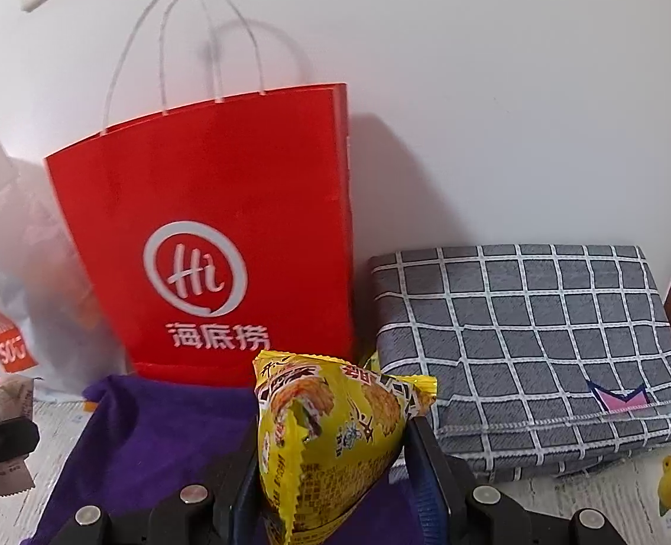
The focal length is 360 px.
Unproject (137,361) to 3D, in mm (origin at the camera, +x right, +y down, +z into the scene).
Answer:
(-202, 83, 323)

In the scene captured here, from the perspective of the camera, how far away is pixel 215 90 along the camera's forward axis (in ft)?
0.999

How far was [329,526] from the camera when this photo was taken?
0.079m

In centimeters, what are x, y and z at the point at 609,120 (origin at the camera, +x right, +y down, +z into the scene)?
(28.1, -17.6, 28.0)

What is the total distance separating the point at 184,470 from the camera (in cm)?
26.5

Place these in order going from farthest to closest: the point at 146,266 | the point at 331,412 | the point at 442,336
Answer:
the point at 442,336 > the point at 146,266 > the point at 331,412

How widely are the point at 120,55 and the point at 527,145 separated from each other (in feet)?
1.363

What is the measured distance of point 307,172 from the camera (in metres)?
0.217

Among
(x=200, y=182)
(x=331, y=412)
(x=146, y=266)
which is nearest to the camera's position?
(x=331, y=412)

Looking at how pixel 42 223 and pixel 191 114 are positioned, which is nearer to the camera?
pixel 191 114

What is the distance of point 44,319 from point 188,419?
0.587 ft

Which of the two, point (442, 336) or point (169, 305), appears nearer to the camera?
point (169, 305)

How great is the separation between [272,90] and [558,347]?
35.7 centimetres

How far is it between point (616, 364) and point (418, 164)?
282mm

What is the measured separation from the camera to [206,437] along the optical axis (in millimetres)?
297

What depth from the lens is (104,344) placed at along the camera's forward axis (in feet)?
1.070

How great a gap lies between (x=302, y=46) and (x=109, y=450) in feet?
1.364

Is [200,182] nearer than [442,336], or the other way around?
[200,182]

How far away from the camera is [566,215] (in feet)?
1.119

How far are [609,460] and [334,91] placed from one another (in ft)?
1.188

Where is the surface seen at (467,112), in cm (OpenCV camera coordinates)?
(12.1, -15.5, 30.4)

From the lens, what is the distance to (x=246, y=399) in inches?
11.95

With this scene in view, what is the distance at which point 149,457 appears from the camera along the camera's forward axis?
27.5cm
